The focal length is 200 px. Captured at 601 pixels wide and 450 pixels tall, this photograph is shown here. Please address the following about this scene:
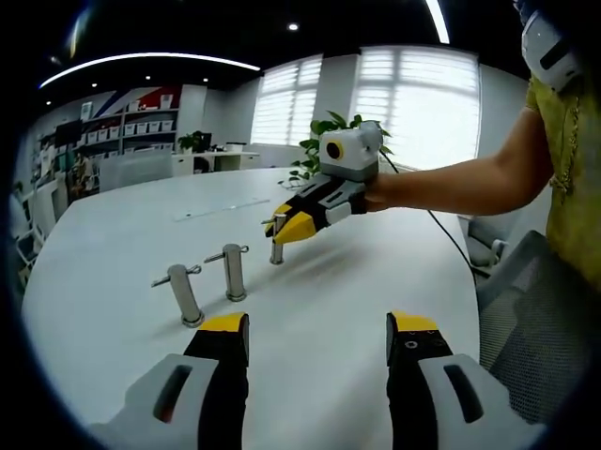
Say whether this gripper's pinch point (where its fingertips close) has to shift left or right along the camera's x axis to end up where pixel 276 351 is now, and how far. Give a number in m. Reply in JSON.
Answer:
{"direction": "left", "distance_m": 0.038}

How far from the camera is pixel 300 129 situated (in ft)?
10.093

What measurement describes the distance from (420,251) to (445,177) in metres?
0.206

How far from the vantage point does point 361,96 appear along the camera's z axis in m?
2.250

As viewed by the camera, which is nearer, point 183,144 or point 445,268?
point 445,268

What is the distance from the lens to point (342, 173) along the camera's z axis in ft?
0.857

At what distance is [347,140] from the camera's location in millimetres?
223

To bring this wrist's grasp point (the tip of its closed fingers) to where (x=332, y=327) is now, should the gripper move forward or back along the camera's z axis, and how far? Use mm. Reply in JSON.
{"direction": "forward", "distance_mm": 76}

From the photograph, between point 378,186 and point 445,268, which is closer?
point 378,186

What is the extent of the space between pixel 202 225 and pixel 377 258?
0.353 m

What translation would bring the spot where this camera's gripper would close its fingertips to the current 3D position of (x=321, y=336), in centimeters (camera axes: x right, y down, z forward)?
(0.4, 5.0, 6.4)

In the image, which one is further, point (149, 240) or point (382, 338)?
point (149, 240)

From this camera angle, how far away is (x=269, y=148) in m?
3.564

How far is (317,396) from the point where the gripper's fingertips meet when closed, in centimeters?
7.6

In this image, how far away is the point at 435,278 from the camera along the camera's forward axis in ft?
0.968

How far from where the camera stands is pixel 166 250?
0.263m

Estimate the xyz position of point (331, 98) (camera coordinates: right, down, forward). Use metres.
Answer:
(0.271, -1.947, 2.504)

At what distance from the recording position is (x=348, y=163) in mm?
239

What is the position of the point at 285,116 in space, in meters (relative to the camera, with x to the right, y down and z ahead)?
(-0.528, -2.065, 3.208)

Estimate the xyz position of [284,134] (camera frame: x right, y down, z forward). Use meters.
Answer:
(-0.543, -1.729, 3.315)

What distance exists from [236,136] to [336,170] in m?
4.838

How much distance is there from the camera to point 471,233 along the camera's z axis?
1.420 m

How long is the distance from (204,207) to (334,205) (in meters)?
0.392

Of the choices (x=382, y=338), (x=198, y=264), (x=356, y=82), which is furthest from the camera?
(x=356, y=82)

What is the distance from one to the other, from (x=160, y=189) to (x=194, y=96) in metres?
5.038

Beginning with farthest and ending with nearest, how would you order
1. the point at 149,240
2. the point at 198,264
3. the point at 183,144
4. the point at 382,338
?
the point at 183,144 > the point at 149,240 > the point at 198,264 > the point at 382,338

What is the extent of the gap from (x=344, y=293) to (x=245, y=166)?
10.610 ft
